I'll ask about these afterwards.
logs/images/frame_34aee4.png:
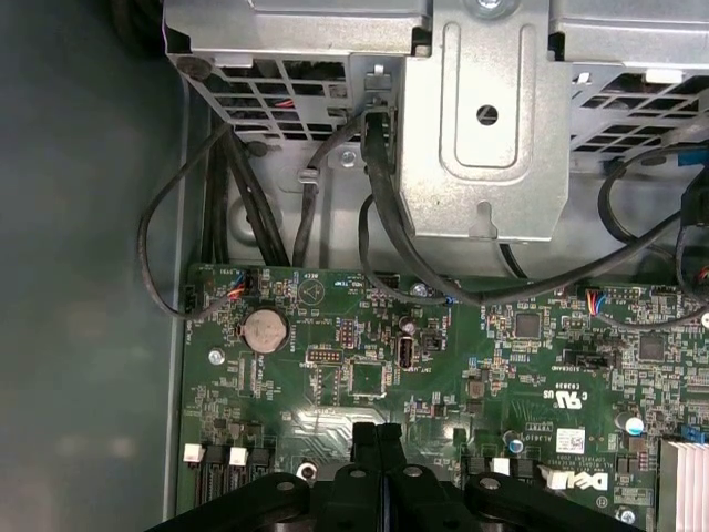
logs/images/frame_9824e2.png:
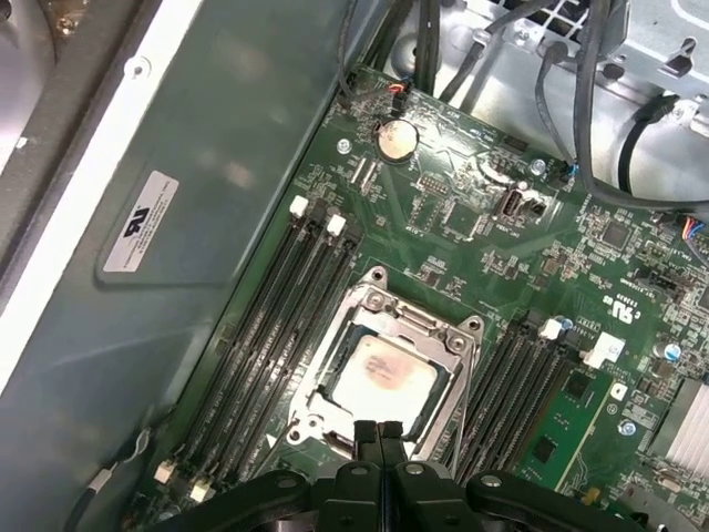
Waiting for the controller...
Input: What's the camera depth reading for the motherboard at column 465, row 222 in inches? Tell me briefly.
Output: Close to 9.0 inches.
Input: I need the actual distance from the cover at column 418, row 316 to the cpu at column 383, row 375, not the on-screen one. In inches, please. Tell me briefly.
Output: 1.3 inches or so.
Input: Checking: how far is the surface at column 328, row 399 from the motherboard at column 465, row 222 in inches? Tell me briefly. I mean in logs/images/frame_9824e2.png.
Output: 4.5 inches or so.
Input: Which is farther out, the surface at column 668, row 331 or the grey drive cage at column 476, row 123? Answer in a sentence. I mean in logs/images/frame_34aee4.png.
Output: My answer is the surface at column 668, row 331.
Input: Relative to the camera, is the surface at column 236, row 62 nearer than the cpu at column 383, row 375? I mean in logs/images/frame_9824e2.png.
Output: yes
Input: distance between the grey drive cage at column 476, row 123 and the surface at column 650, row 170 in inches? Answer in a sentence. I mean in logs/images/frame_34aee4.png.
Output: That's roughly 5.9 inches.
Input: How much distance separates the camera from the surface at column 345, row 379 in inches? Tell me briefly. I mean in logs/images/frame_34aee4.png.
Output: 8.2 inches from the camera.
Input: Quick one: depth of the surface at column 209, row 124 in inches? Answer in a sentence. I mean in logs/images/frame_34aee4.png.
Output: Its depth is about 8.4 inches.
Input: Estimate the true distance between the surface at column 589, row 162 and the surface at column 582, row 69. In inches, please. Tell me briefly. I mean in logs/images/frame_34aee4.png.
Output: About 4.2 inches apart.
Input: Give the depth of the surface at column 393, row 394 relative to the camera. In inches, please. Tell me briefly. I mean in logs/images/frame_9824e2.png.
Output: 8.6 inches, roughly.
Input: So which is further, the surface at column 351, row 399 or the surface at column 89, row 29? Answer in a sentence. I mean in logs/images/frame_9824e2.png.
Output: The surface at column 351, row 399 is the farther one.
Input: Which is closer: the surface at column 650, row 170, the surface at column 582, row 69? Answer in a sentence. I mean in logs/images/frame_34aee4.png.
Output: The nearer one is the surface at column 582, row 69.
